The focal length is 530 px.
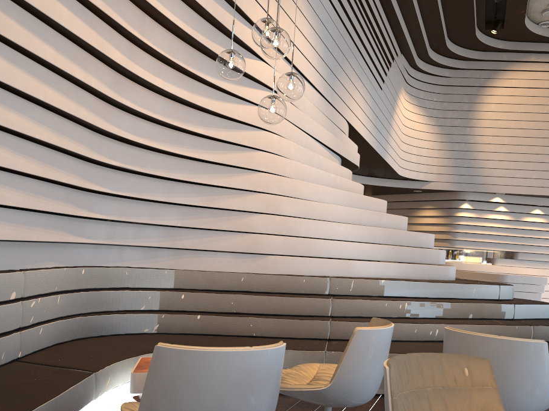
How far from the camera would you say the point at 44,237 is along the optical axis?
3.23 m

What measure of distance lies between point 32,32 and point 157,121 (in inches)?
52.3

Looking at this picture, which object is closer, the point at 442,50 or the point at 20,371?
the point at 20,371

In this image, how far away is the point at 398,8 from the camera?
9.41 meters

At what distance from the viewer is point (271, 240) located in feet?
15.5

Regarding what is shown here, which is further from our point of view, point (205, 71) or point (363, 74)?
point (363, 74)

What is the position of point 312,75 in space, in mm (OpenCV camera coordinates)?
(403, -1351, 5683)

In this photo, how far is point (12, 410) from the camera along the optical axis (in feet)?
7.24

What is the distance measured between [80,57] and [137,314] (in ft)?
6.72

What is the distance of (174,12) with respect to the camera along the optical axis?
3.48m

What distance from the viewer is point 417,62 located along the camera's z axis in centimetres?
1150

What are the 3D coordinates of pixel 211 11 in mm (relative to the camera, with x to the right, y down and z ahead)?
(-426, -1318, 3757)

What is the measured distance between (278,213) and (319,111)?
1.67 metres

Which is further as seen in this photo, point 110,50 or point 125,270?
point 125,270

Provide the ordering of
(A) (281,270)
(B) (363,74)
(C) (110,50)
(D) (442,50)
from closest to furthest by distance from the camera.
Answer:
(C) (110,50)
(A) (281,270)
(B) (363,74)
(D) (442,50)

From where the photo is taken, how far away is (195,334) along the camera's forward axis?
14.3ft

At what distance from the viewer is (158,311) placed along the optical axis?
170 inches

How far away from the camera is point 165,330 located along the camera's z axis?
425 centimetres

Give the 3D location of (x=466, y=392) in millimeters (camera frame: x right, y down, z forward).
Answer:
(771, 751, 2064)

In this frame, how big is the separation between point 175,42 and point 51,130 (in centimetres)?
114

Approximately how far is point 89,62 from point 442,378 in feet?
8.11

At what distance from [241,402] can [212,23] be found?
284cm

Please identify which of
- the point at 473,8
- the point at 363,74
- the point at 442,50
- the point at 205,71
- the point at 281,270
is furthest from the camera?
the point at 442,50
